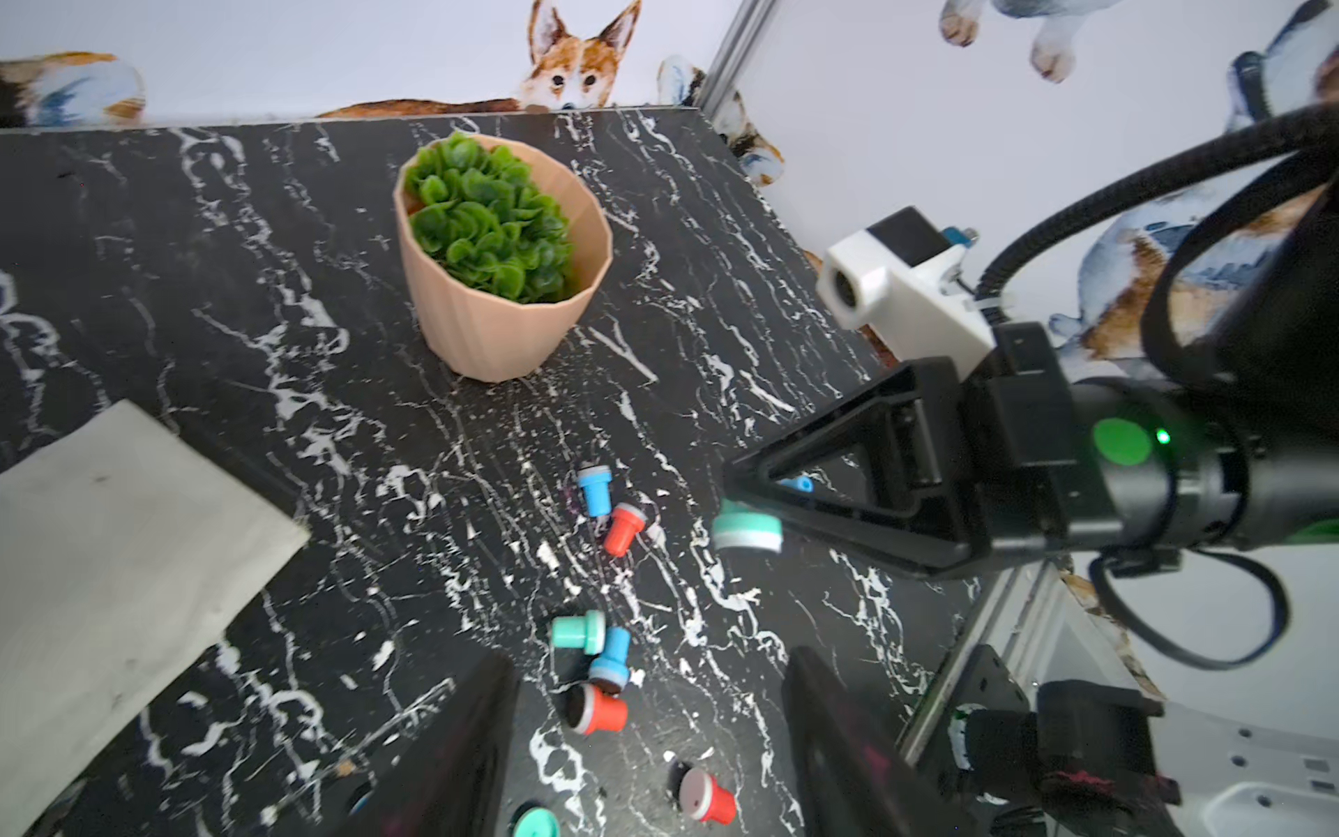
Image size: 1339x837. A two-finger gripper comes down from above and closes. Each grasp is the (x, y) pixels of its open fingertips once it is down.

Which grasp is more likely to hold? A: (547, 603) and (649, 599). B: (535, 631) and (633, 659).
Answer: B

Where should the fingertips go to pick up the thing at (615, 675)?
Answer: [[557, 670], [633, 670]]

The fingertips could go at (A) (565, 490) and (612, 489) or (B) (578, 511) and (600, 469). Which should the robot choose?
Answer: A

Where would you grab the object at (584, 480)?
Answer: [[547, 493], [629, 486]]

